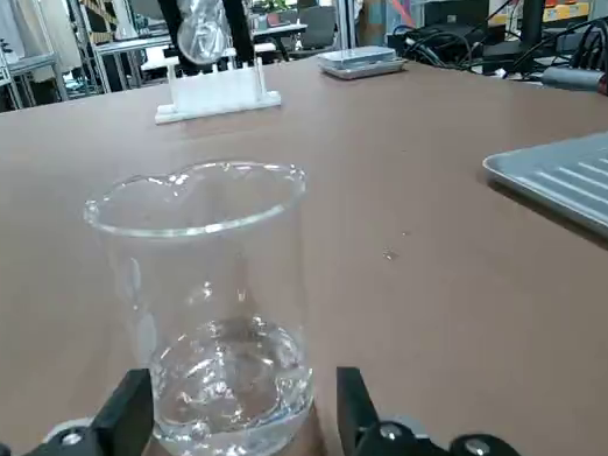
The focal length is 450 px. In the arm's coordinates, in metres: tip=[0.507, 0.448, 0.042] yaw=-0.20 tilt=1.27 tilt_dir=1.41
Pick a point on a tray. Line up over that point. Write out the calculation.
Tray: at (588, 177)
Spot straight below the gripper: (257, 427)
Offset right in the image ~ 0.249 m
Offset up in the image ~ 0.210 m
Image right, in the arm's axes = (cos(yaw), sin(yaw)) = (cos(-0.20), sin(-0.20)) = (0.980, -0.199)
Image up, in the arm's axes = (-sin(yaw), cos(yaw)) = (0.199, 0.980)
Move = offset right * image right + offset up * image up = 0.249 * (0.980, -0.199) + 0.210 * (0.199, 0.980) = (0.286, 0.156) m
New position = tip + move = (0.507, 0.448) + (0.286, 0.156) = (0.793, 0.604) m
Length of the move = sqrt(0.286**2 + 0.156**2) = 0.326 m
Already lined up (within 0.02 m)? 0.326 >= 0.02, so no
